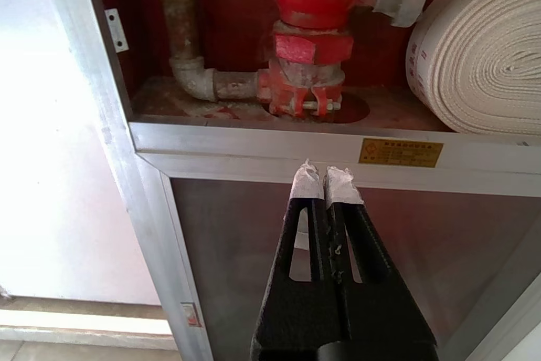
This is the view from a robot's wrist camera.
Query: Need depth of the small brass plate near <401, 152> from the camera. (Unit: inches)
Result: 15.3 in
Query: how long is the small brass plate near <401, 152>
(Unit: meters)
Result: 0.090 m
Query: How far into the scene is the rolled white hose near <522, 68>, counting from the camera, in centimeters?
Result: 36.6 cm
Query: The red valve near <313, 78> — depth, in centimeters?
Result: 38.9 cm
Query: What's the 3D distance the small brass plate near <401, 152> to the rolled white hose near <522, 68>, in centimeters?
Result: 15.4 cm
